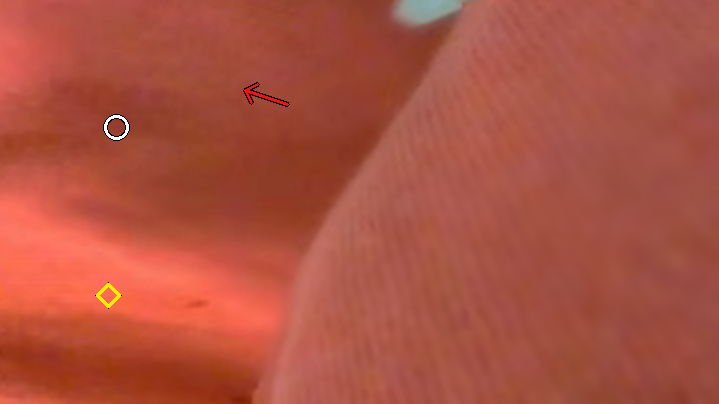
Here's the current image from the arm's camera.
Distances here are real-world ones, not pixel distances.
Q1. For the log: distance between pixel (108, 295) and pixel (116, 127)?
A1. 3.6cm.

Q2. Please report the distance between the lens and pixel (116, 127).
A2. 17.1cm.

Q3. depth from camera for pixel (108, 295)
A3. 18.0cm.

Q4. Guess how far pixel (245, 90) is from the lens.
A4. 16.7cm.

